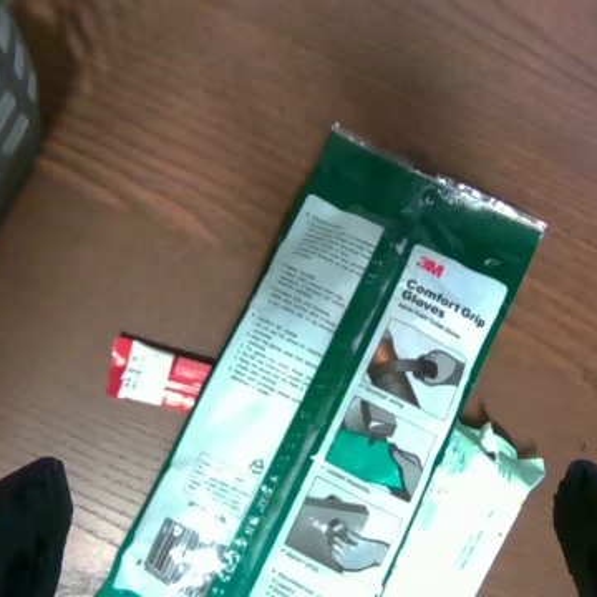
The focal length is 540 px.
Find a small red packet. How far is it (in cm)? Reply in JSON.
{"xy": [160, 373], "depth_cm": 30.3}
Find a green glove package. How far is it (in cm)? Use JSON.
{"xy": [277, 516], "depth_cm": 28.3}
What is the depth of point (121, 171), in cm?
31.9
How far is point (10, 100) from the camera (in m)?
0.243
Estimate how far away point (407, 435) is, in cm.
28.9
